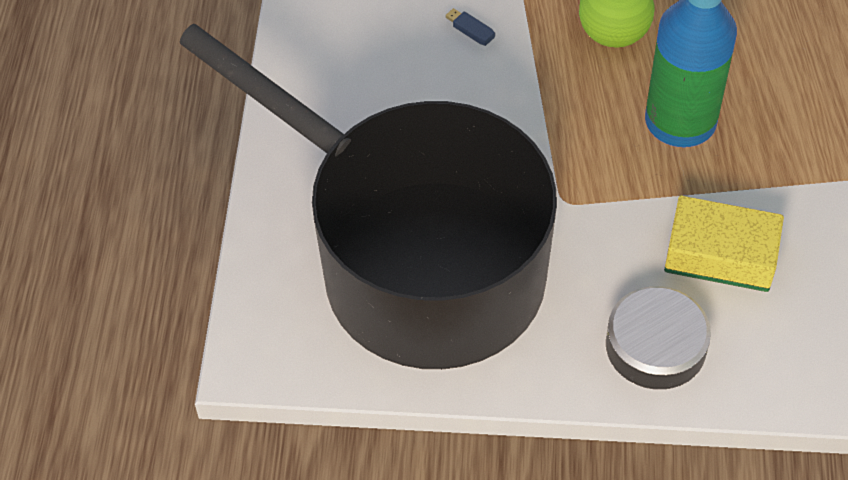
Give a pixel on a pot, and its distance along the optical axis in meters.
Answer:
(420, 221), 1.435 meters

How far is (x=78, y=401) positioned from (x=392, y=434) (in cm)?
40.7

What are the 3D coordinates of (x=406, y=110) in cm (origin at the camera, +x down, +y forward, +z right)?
(-11.0, 137.1, -1.5)

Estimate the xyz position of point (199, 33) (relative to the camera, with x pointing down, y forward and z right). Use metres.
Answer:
(-0.177, 1.378, -0.192)

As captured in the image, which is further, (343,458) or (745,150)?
(343,458)

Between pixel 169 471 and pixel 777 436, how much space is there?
0.929 m

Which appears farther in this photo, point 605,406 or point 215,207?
point 215,207

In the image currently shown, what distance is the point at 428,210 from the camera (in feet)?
4.730

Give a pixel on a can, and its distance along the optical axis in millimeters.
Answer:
[657, 338], 1329 millimeters

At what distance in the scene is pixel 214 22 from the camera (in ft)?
7.959

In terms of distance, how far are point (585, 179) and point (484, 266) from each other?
0.439ft

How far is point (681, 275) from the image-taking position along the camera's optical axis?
1403 millimetres

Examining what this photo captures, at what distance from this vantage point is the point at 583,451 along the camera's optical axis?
2.018 m

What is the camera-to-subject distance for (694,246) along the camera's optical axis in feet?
4.515

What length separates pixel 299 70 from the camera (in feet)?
5.053

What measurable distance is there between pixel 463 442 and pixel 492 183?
66.8 centimetres

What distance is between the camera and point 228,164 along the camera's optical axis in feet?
7.469

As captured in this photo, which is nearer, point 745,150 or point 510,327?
point 510,327

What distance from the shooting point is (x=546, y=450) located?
201.9 cm
